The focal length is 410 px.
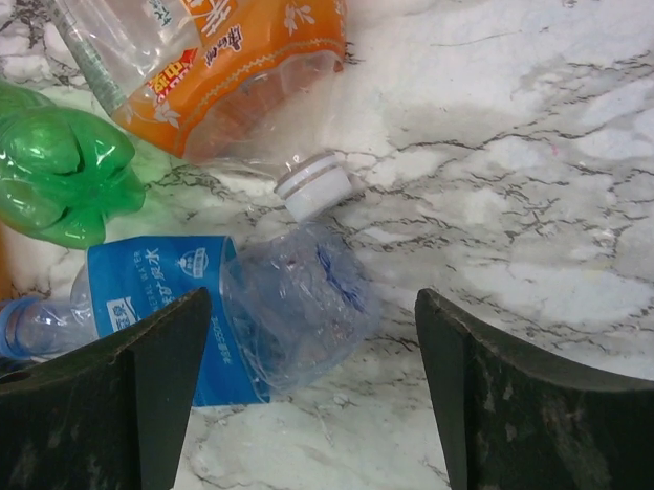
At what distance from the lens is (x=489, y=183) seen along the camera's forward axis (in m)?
0.181

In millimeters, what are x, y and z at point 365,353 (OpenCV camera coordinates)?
(18, 52, 197)

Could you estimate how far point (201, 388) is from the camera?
18.7cm

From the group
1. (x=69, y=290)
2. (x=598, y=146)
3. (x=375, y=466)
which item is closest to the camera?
(x=598, y=146)

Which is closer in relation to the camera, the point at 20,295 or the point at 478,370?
the point at 478,370

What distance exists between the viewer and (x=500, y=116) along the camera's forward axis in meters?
0.179

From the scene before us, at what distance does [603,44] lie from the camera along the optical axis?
0.552 feet

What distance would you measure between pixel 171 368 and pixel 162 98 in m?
0.106

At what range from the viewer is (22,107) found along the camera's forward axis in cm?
17.2

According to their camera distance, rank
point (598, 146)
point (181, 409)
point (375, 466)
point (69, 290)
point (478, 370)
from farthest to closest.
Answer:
point (69, 290), point (375, 466), point (598, 146), point (181, 409), point (478, 370)

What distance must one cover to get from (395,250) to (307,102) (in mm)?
83

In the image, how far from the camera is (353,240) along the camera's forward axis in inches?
7.73

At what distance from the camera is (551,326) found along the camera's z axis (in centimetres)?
17.7

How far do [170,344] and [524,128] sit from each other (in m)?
0.164

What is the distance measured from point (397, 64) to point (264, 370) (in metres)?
0.150

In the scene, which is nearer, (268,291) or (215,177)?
(268,291)

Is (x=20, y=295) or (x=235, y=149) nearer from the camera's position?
(x=235, y=149)

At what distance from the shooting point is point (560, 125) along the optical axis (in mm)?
173

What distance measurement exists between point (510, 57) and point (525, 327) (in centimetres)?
11.8

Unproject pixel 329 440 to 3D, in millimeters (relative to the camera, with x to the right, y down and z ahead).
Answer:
(1, 97, 203)

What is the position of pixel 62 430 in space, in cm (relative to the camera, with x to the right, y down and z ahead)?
(-4.6, 3.2, 7.0)

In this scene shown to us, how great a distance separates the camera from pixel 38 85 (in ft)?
0.777
